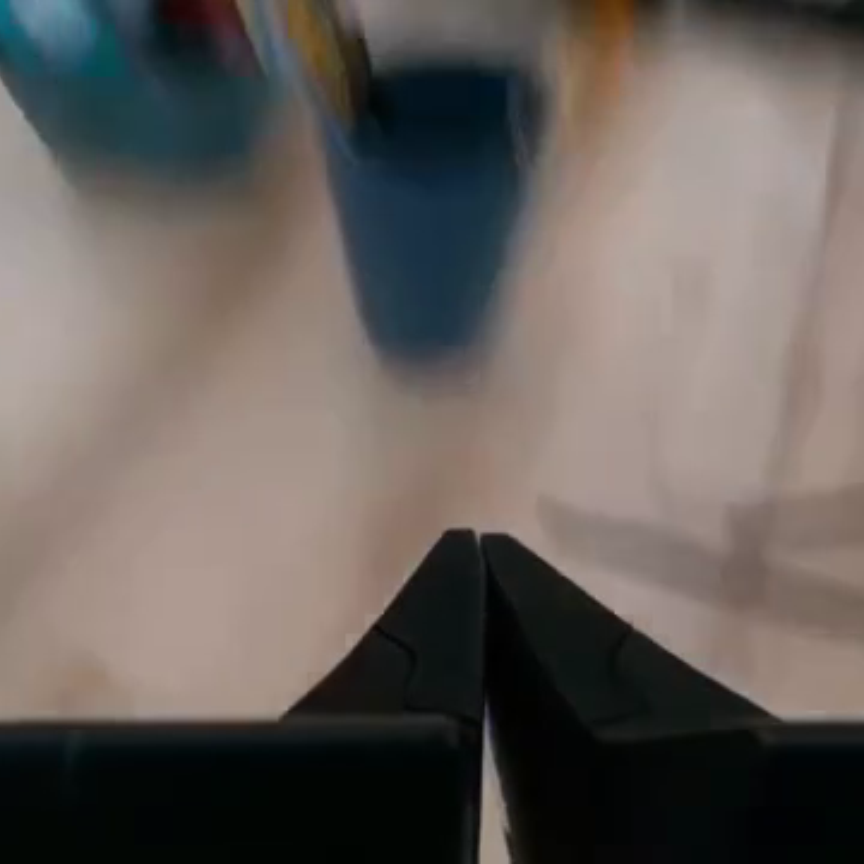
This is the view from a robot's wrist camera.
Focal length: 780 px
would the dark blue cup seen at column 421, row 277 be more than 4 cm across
yes
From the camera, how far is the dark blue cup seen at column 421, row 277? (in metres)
0.288 m
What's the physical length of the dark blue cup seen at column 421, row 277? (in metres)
0.114 m
